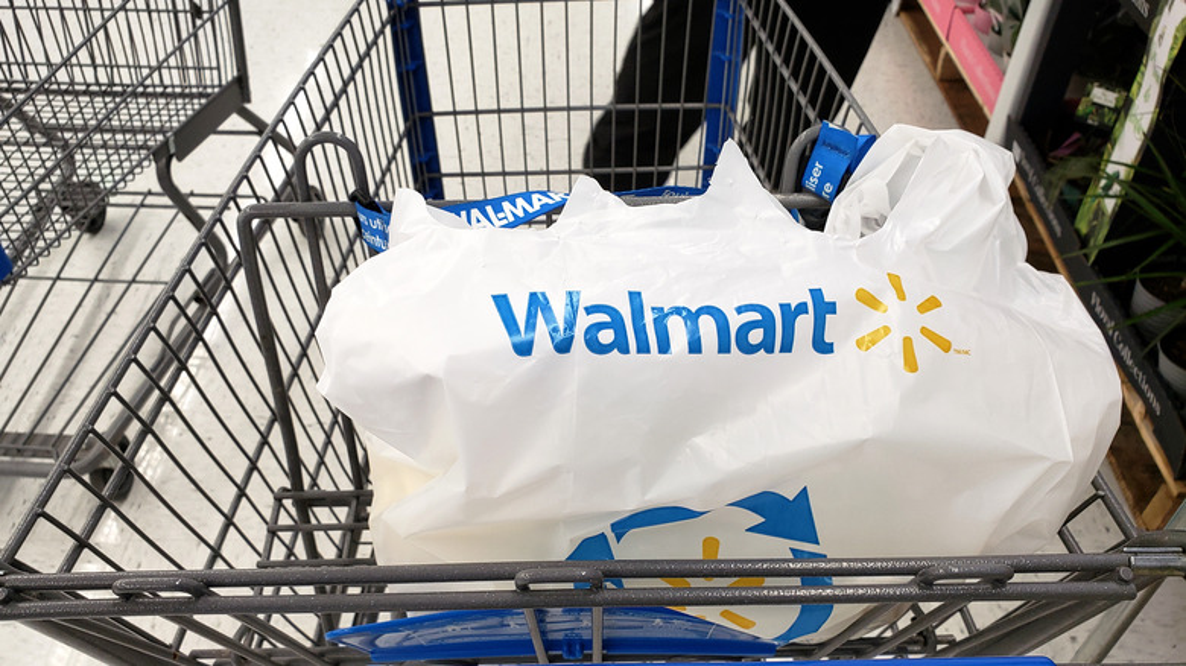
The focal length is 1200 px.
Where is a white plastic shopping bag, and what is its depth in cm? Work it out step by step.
Location: (726, 377)
Edges: (324, 390), (1109, 365)
Size in the image = sqrt((1109 - 324)^2 + (390 - 365)^2) = 785 px
Actual size: about 42.0 cm
Depth = focal length * actual size / size in the image = 1200 * 42.0 / 785 = 64.2 cm
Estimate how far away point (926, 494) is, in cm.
63.1
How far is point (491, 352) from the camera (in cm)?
62.1
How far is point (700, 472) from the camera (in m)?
0.62
